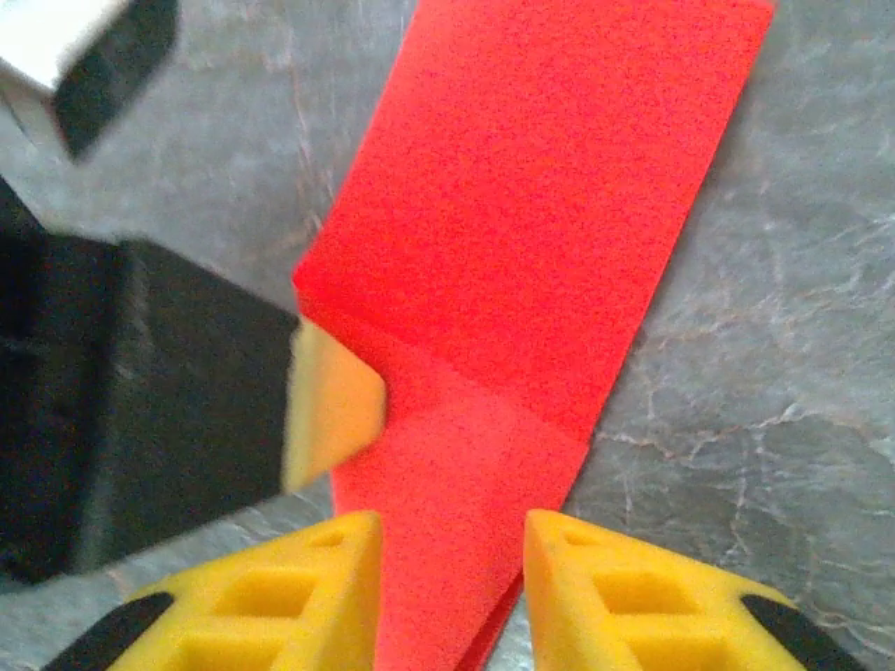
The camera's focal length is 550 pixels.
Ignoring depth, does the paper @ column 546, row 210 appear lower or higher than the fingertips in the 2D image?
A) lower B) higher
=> B
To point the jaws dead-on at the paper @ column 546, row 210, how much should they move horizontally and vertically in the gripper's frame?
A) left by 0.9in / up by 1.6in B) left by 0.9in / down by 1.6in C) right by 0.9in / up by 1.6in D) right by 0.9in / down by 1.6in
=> C
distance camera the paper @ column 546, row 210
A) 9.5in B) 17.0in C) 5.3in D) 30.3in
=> C
